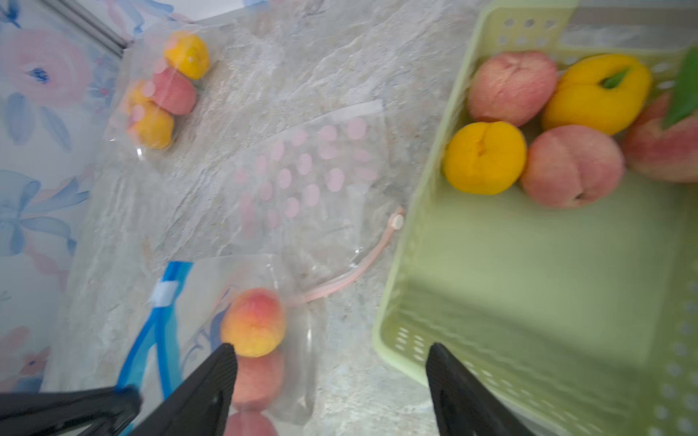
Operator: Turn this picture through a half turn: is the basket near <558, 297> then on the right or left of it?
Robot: Left
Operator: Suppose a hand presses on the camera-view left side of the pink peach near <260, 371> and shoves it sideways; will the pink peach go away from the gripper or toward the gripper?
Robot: Toward the gripper
